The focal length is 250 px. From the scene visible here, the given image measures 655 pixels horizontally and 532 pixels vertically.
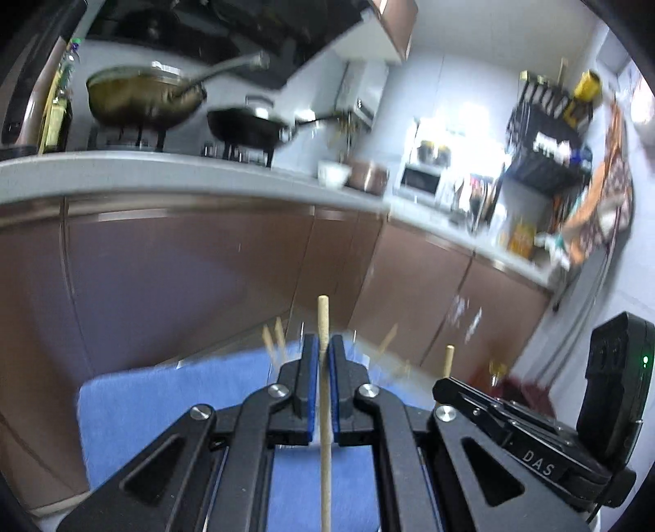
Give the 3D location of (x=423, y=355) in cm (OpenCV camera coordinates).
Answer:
(49.2, 39.8, 113.7)

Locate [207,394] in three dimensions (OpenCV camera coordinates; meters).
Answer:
(-0.188, 0.192, 0.340)

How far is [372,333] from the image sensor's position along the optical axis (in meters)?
1.27

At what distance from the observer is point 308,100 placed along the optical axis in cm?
110.8

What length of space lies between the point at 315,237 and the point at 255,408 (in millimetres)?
624

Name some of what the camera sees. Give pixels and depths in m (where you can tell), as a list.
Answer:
- chopstick (325, 409)
- grey counter (122, 172): 0.209 m

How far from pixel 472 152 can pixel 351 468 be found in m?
1.76

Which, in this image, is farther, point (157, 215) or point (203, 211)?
point (203, 211)

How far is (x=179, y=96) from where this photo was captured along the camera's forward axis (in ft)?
1.07

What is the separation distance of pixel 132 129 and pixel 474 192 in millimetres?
1646

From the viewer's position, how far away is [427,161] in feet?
4.63

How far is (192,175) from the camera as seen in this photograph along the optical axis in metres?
0.30

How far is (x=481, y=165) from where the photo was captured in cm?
128.8

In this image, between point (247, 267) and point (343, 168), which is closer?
point (247, 267)

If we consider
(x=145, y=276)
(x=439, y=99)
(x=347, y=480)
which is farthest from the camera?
(x=439, y=99)

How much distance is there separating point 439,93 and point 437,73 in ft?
0.64

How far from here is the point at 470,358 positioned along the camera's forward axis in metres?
1.00

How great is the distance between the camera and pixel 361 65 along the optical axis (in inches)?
43.84
